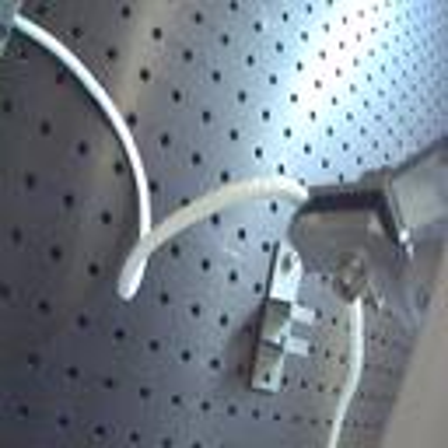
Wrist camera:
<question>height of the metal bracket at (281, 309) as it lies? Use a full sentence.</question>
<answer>The metal bracket at (281, 309) stands 0.029 m high.</answer>
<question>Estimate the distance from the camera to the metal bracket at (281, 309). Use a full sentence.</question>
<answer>The camera sees the metal bracket at (281, 309) at a depth of 0.268 m.</answer>
